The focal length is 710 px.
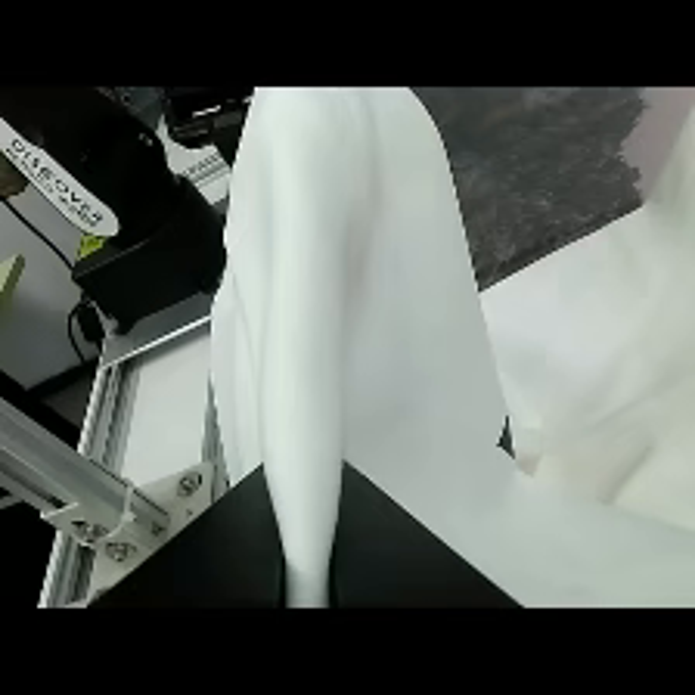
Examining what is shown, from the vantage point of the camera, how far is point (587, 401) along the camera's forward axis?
1.473 feet

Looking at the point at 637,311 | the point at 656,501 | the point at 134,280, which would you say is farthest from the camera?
the point at 134,280

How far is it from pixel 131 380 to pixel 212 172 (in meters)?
0.438

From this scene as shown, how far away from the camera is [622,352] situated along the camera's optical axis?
1.524 ft

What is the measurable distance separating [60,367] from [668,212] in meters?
2.075

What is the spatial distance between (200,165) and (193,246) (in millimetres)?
397

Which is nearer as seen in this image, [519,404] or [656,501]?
[656,501]

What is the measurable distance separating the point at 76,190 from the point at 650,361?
19.16 inches

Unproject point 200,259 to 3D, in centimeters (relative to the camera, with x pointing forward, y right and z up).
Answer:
(71.1, -10.2, 12.3)

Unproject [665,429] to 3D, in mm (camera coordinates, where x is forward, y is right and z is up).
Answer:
(369, 189, -25)

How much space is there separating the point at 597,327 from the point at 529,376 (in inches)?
2.31

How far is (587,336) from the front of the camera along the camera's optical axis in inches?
19.38

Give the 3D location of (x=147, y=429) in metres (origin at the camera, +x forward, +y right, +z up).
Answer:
(0.637, -0.139, -0.043)

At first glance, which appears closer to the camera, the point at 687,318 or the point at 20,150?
the point at 687,318

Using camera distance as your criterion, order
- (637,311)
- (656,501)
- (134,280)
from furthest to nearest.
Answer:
1. (134,280)
2. (637,311)
3. (656,501)

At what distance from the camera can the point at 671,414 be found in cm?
37.3

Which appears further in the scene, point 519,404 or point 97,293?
point 97,293

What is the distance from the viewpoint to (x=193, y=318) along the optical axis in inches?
27.19

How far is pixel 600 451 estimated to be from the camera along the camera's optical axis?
0.389 metres

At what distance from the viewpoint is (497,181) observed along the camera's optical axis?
66.7cm

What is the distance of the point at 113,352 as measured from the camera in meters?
0.723

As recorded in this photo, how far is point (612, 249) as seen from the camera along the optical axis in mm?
531

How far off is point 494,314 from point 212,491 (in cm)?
25.7
